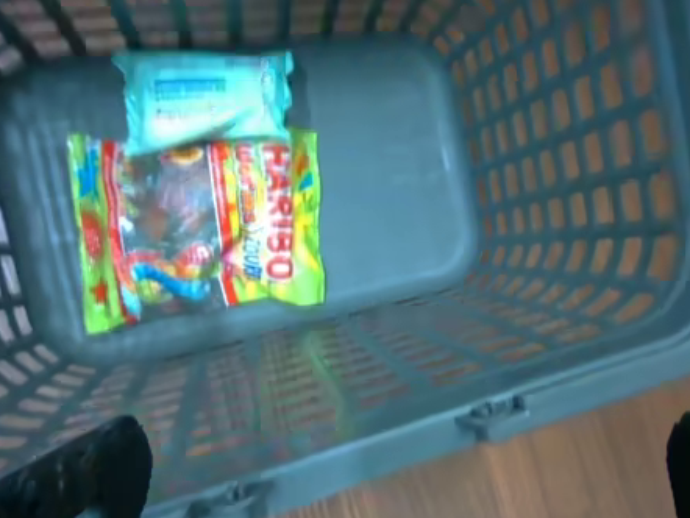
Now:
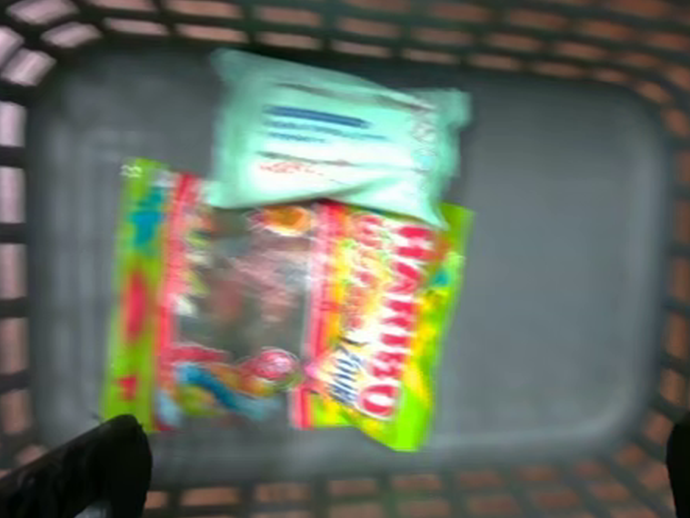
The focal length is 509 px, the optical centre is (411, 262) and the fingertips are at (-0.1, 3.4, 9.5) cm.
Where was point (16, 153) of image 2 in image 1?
out of view
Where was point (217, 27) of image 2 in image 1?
[108, 36]
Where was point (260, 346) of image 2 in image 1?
[186, 243]
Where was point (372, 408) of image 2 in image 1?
[276, 274]
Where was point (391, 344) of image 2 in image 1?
[278, 226]
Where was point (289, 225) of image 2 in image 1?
[188, 158]
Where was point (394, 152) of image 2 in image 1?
[248, 96]
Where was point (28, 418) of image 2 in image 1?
[28, 326]
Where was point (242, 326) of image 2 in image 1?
[171, 233]
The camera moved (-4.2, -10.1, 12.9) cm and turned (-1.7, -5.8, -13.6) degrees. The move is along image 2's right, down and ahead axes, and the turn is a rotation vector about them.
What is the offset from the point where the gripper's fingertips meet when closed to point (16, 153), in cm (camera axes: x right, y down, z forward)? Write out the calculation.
In image 1: out of view, so can't triangulate
Depth ≈ 23.4 cm
Right of the camera ≈ -18.5 cm
Down from the camera ≈ -5.1 cm
Offset = (right, down, depth) − fingertips = (-18.5, -5.1, 23.4) − (-0.1, 3.4, 9.5) = (-18.4, -8.5, 13.9) cm
If I closed now, would that point be between the fingertips? no
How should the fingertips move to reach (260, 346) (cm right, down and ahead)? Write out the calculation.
In image 1: (186, 243)
Lens distortion: small
Without the rotation = (186, 243) rotated by (1.7, 5.8, 13.6) degrees = (256, 184)
Disparity in y = 184 − 346 = -162 px
Pixels from centre = 184 − 262 = -78 px
Depth = (focal length × move down − pixels from centre × move ahead) ÷ disparity = (509 × (-10.1) − (-78) × 12.9) ÷ (-162) = (-5140.9 − (-1006.2)) ÷ (-162) = -4134.7 ÷ (-162) = 25.5 cm
Right of the camera = (x − centre x) × depth ÷ focal length = (260 − 411) × 25.5 ÷ 509 = -7.6 cm
Down from the camera = (y − centre y) × depth ÷ focal length = (346 − 262) × 25.5 ÷ 509 = 4.2 cm
Offset = (right, down, depth) − fingertips = (-7.6, 4.2, 25.5) − (-0.1, 3.4, 9.5) = (-7.5, 0.8, 16.0) cm
If I closed now, would that point be between the fingertips? no
